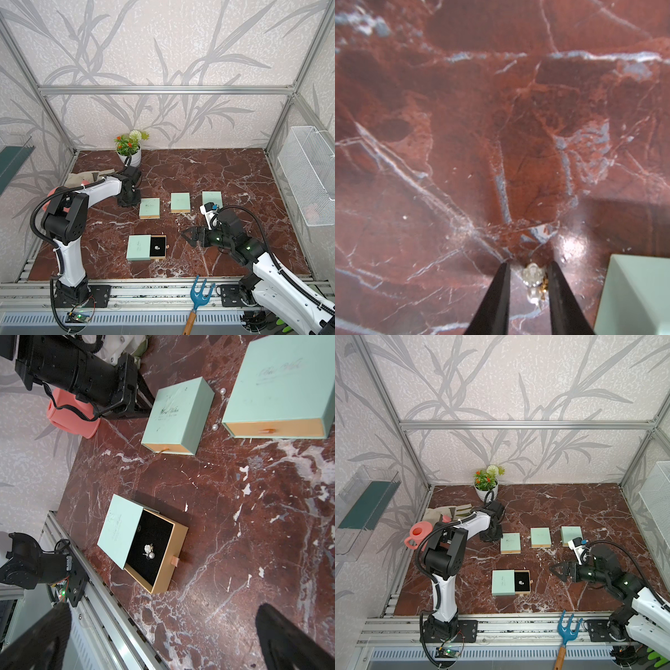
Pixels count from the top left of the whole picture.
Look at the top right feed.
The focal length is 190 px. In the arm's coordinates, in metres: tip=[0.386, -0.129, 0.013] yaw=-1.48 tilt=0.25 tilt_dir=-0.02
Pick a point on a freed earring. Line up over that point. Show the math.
Freed earring: at (533, 278)
Spot straight below the gripper: (529, 272)
Offset right in the picture ~ 0.002 m
Offset up in the picture ~ -0.001 m
Picture right, in the arm's axes = (cos(yaw), sin(yaw)) = (cos(-1.48), sin(-1.48)) = (0.091, -0.996)
Picture up, in the arm's axes = (-sin(yaw), cos(yaw)) = (0.996, 0.091)
Move = offset right * picture right + offset up * picture up = 0.002 * (0.091, -0.996) + (-0.001) * (0.996, 0.091) = (-0.001, -0.002) m
Goal = tip + move = (0.386, -0.129) + (-0.001, -0.002) = (0.385, -0.131) m
Length of the move = sqrt((-0.001)**2 + (-0.002)**2) = 0.002 m
Lined up already (within 0.02 m)? 0.002 < 0.02, so yes
